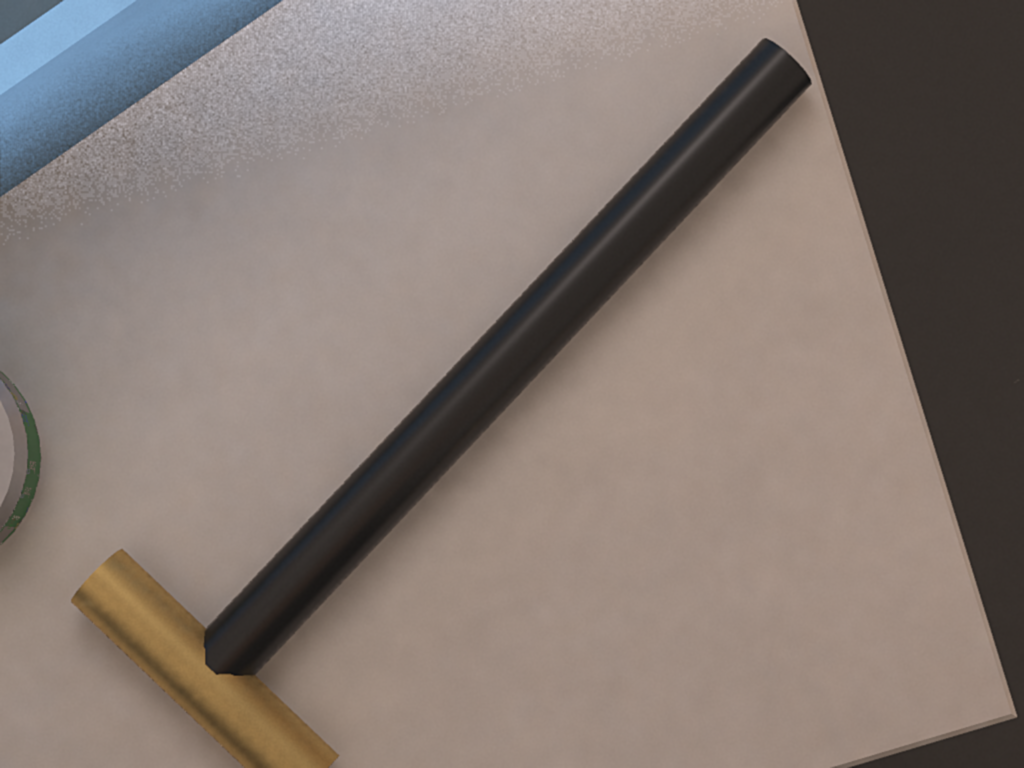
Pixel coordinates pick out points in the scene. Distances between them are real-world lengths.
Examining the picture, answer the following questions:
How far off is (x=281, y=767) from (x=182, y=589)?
3.14 inches

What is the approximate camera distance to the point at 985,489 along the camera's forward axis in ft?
5.315

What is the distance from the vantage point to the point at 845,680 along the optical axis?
0.993 m

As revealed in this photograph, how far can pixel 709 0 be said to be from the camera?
1.013 meters

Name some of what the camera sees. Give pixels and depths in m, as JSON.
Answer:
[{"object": "hammer", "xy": [424, 441], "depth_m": 0.976}]

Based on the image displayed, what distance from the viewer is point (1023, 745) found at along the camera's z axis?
5.277 feet

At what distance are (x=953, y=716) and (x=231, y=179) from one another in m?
0.335

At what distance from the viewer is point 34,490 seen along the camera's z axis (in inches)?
39.11

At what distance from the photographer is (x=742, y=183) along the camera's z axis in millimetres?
1008

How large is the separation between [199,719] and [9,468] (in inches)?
4.47

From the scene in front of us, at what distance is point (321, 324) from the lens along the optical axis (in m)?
1.005

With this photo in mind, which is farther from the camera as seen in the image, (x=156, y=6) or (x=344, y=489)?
(x=344, y=489)

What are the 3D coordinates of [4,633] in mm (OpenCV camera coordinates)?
(-188, 93, 997)

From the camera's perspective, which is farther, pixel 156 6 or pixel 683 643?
pixel 683 643

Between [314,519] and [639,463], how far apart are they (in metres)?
0.123

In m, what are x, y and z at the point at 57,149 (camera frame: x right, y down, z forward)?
(-0.169, -0.087, 1.000)

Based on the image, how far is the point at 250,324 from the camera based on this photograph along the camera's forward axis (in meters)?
1.005
